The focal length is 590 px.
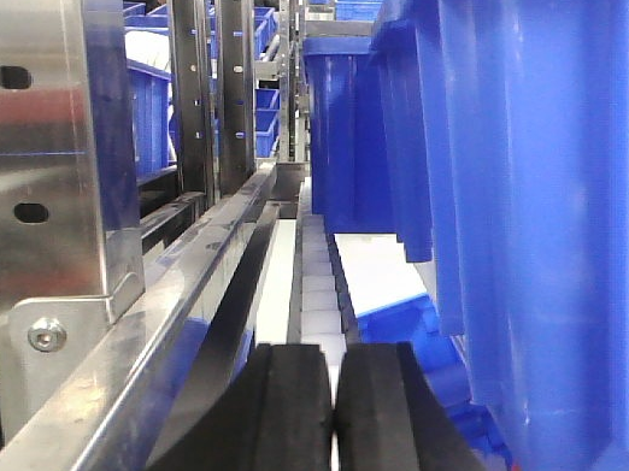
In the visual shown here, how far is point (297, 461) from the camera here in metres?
0.076

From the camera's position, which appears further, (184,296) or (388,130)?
(388,130)

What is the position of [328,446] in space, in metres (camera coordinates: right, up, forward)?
(0.002, -0.029, 0.083)

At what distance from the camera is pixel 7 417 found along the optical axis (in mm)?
259

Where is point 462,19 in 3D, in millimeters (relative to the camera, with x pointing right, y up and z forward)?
(45, 66, 180)

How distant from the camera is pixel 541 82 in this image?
163 mm

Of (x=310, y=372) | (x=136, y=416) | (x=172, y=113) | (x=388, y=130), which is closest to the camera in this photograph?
(x=310, y=372)

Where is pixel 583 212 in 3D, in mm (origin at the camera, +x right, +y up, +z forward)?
(78, 7, 173)

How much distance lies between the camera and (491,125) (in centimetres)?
17.6

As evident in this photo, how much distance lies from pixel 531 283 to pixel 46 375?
0.197m

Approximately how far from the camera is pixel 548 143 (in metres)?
0.169

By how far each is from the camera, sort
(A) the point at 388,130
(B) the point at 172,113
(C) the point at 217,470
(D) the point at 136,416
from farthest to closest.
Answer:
(B) the point at 172,113
(A) the point at 388,130
(D) the point at 136,416
(C) the point at 217,470

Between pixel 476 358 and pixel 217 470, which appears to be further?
pixel 476 358

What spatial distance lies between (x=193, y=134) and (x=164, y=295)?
62.6 centimetres

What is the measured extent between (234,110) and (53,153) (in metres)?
0.726

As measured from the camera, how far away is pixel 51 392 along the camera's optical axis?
25.5 cm

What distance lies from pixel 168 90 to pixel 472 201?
687mm

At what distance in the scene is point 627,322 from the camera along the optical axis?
6.75 inches

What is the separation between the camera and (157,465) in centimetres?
7.6

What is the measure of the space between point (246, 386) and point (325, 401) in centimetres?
1.2

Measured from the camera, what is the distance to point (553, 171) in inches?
6.71

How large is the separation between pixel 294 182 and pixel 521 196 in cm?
85.0

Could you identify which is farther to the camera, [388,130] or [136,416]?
[388,130]
